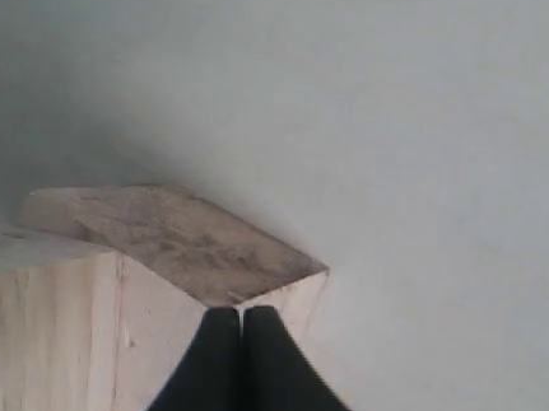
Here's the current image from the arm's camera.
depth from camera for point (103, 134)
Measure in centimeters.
28.5 centimeters
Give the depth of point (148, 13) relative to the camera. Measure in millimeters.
269 millimeters
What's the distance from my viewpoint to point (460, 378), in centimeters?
22.0 centimeters
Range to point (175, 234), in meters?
0.212 meters
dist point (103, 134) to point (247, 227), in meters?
0.088 meters
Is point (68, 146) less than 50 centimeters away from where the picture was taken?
yes
